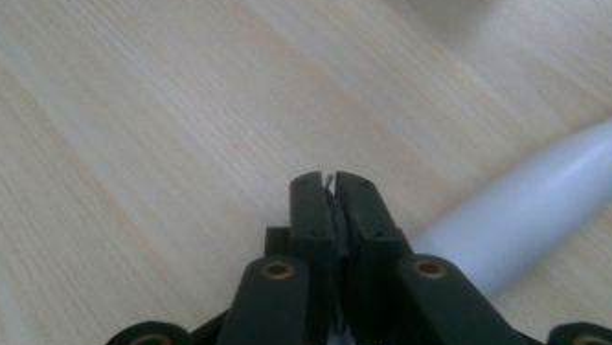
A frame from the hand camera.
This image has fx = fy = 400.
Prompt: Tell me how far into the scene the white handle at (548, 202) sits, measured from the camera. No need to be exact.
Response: About 0.13 metres.

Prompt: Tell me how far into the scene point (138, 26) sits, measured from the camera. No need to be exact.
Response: About 0.14 metres.

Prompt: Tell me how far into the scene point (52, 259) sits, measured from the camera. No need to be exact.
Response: About 0.11 metres.

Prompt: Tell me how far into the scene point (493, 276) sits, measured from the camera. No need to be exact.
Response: About 0.10 metres.

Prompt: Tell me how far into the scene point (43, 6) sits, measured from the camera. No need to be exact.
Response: About 0.14 metres.

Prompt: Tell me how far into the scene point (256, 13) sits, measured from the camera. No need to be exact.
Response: About 0.15 metres.

